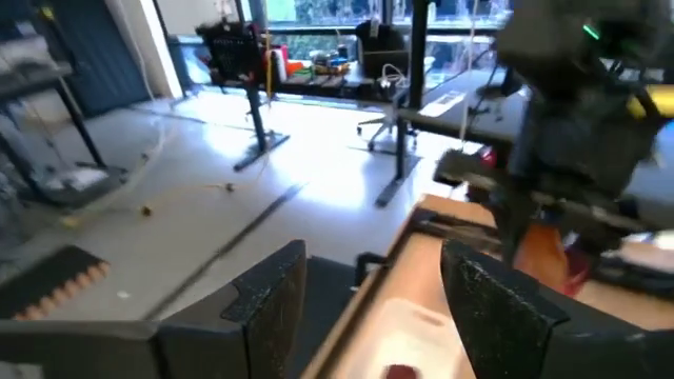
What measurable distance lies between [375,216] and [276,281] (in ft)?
7.250

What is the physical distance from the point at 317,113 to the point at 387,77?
1843mm

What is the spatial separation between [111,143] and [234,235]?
7.687ft

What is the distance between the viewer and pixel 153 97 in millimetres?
4496

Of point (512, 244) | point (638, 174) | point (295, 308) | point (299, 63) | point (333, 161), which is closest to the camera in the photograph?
point (295, 308)

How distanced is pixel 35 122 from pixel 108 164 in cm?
65.5

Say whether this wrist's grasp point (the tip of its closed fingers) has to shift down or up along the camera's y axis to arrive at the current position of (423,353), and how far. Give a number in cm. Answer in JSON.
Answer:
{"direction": "down", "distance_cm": 25.4}

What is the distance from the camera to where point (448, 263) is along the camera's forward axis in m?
0.099

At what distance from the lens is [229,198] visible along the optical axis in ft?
8.435

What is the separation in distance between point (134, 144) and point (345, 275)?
290.0 cm

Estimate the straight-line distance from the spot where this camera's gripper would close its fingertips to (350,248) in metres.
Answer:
1.945

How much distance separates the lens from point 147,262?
2058 millimetres

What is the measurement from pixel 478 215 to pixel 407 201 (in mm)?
1486

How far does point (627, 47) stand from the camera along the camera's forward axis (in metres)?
0.225

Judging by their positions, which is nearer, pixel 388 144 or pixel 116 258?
pixel 116 258

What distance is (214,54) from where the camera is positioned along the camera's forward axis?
222.8 cm

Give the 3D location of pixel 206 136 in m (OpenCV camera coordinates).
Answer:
(-1.390, -0.592, 3.550)

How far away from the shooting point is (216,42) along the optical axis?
2.159 m

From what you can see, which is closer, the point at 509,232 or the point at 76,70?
the point at 509,232

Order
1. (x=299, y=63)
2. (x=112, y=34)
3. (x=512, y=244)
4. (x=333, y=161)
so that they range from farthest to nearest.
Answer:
1. (x=112, y=34)
2. (x=333, y=161)
3. (x=299, y=63)
4. (x=512, y=244)

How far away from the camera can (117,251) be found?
217.0 cm

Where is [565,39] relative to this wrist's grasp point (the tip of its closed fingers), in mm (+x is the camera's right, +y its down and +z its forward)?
(137, -120, 111)

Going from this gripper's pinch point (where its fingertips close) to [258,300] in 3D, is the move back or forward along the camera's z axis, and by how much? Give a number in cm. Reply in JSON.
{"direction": "back", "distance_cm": 4.3}

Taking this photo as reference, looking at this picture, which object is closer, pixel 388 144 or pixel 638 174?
pixel 638 174

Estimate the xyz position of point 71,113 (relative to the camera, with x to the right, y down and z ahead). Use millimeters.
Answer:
(-2038, -605, 2553)

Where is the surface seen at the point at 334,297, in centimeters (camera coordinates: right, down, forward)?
(-2.9, 52.5, 171.3)

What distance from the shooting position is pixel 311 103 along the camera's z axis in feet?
13.536
